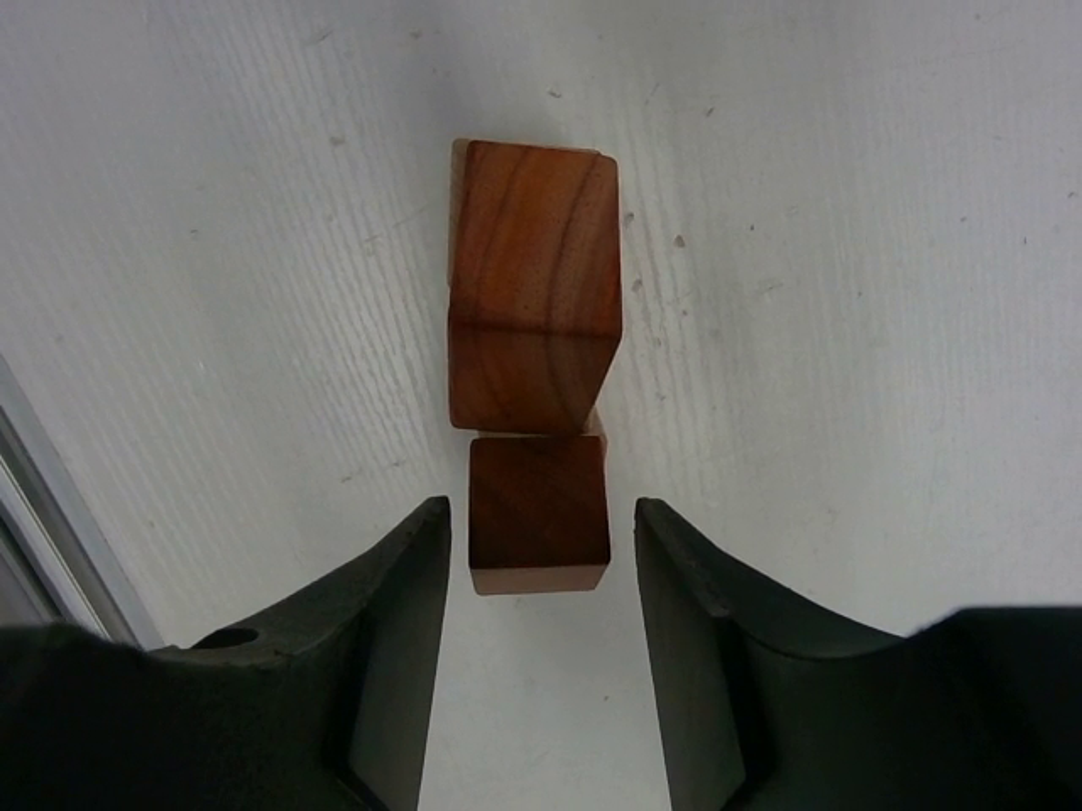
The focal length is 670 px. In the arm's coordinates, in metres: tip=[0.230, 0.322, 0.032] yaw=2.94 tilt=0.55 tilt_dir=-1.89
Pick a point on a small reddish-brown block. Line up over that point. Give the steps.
Small reddish-brown block: pixel (536, 533)
Spot straight below the gripper: (548, 495)
Error right in the image ≈ -0.004 m
Error up in the image ≈ -0.007 m
Image right, in the arm's axes = (cos(yaw), sin(yaw)) = (cos(2.94), sin(2.94)) = (-0.980, 0.200)
Image up, in the arm's axes = (-sin(yaw), cos(yaw)) = (-0.200, -0.980)
Move = error right × image right + error up × image up = -0.004 × (-0.980, 0.200) + (-0.007) × (-0.200, -0.980) = (0.005, 0.006) m
Goal = tip + move = (0.230, 0.322) + (0.005, 0.006) = (0.235, 0.328) m
Length of the move = √(0.005² + 0.006²) = 0.008 m
Lined up to begin with (within 0.02 m)? 0.008 < 0.02, so yes
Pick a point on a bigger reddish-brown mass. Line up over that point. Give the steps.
Bigger reddish-brown mass: pixel (531, 286)
Spot straight below the gripper: (548, 495)
Error right in the image ≈ -0.004 m
Error up in the image ≈ 0.048 m
Image right, in the arm's axes = (cos(yaw), sin(yaw)) = (cos(2.94), sin(2.94)) = (-0.980, 0.200)
Image up, in the arm's axes = (-sin(yaw), cos(yaw)) = (-0.200, -0.980)
Move = error right × image right + error up × image up = -0.004 × (-0.980, 0.200) + 0.048 × (-0.200, -0.980) = (-0.006, -0.048) m
Goal = tip + move = (0.230, 0.322) + (-0.006, -0.048) = (0.224, 0.274) m
Length of the move = √((-0.006)² + (-0.048)²) = 0.048 m
Lined up to begin with (within 0.02 m)? 0.048 ≥ 0.02, so no
